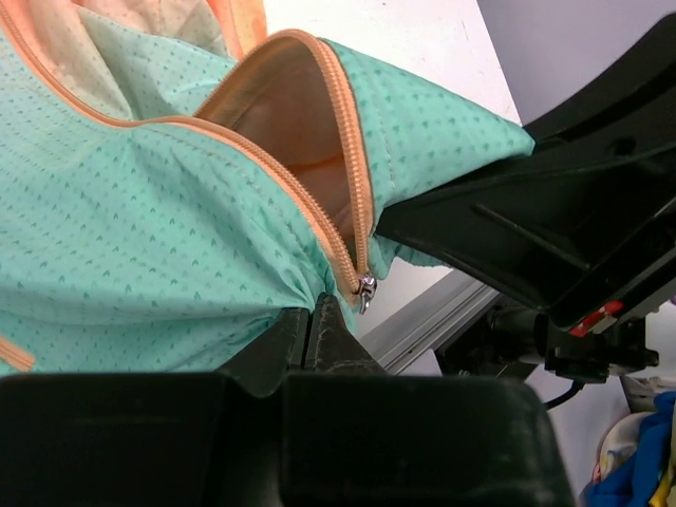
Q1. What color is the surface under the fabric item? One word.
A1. White

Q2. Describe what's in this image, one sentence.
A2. A black gripper is holding a teal patterned fabric item with an open orange zipper over a white surface, with other equipment and a blue item off to the right.

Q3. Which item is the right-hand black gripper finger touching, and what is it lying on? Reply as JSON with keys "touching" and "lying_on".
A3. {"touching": "patterned teal fabric item with a zipper", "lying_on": "white surface"}

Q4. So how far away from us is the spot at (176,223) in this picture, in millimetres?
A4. Roughly 144 mm from the viewpoint.

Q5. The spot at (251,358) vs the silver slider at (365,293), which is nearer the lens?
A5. The spot at (251,358) sits closer.

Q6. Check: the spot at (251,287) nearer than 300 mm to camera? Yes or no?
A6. Yes

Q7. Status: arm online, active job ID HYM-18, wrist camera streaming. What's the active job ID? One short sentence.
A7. The active job ID is HYM-18.

